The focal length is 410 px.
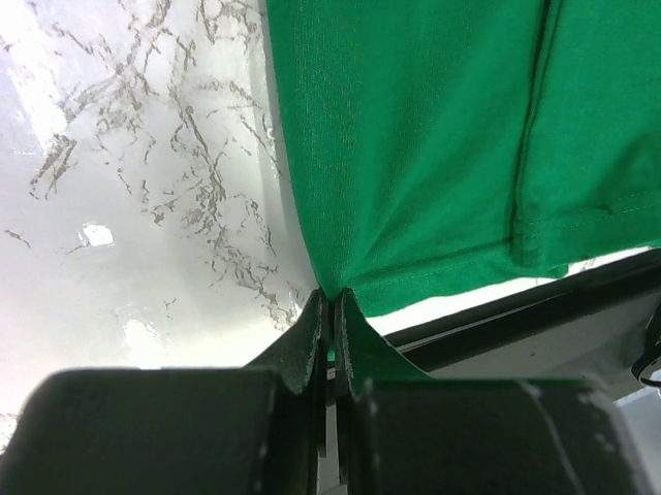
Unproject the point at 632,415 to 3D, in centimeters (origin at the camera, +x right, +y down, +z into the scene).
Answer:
(26.2, 14.7, 35.5)

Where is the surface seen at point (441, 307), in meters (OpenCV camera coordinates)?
(0.049, 0.027, 0.188)

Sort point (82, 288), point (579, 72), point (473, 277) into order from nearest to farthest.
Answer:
point (82, 288) → point (579, 72) → point (473, 277)

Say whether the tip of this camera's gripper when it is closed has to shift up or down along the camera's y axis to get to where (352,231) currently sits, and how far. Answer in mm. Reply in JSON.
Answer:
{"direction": "up", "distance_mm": 25}

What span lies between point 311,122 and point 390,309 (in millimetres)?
83

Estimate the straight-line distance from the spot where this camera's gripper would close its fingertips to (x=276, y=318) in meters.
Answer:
0.023

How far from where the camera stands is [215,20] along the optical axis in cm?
9.9

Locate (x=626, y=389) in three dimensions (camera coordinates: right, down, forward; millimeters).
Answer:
(231, 112, 319)

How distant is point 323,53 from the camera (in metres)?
0.109

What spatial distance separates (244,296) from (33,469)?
11.5 cm

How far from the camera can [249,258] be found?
0.137 m

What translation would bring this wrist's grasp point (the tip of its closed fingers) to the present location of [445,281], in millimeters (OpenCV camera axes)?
(46, -6, 16)

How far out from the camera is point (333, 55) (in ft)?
0.360

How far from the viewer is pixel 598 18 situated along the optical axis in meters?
0.133

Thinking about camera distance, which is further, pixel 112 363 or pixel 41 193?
pixel 112 363

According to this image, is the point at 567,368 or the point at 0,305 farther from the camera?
the point at 567,368

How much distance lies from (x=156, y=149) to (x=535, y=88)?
0.124m

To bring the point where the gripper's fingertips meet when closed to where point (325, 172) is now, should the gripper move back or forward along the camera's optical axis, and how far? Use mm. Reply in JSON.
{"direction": "back", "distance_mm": 25}

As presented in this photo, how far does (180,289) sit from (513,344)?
0.181 m

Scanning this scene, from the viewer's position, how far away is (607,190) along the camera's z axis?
0.576 feet

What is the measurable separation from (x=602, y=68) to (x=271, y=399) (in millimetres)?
168

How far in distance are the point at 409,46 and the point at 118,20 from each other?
7.5 cm

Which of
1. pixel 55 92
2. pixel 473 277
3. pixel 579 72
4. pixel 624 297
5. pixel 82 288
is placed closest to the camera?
pixel 55 92

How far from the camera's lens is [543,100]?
0.141 meters

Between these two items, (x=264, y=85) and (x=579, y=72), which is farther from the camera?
(x=579, y=72)

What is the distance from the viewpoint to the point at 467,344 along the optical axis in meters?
0.212

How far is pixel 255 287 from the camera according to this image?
0.144 meters
